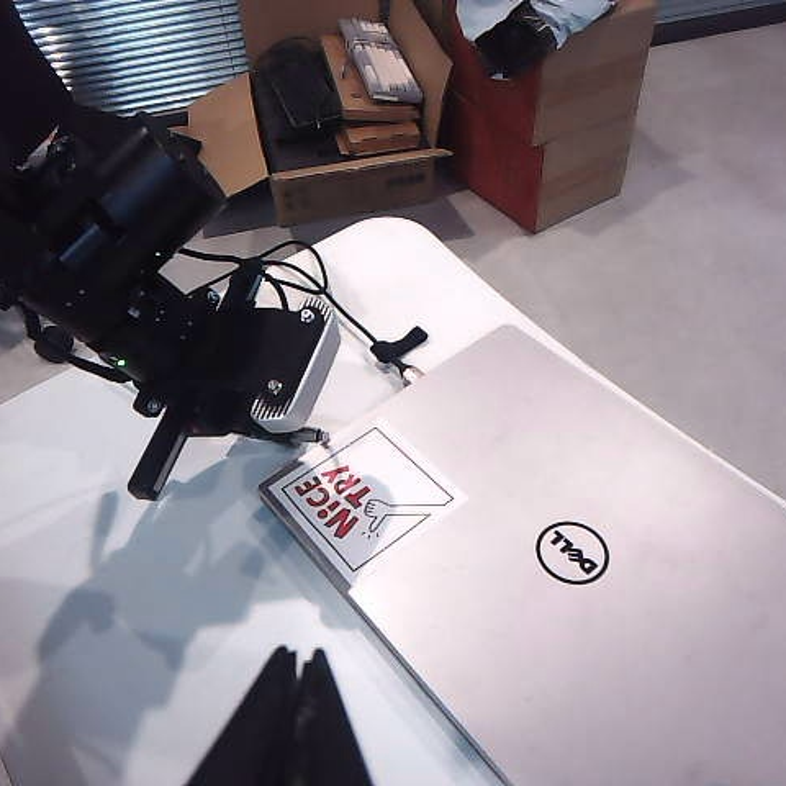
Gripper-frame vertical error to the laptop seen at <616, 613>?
Down: 23cm.
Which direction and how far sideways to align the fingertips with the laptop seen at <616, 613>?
Right: 14cm.
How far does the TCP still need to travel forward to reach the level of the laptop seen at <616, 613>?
22cm.
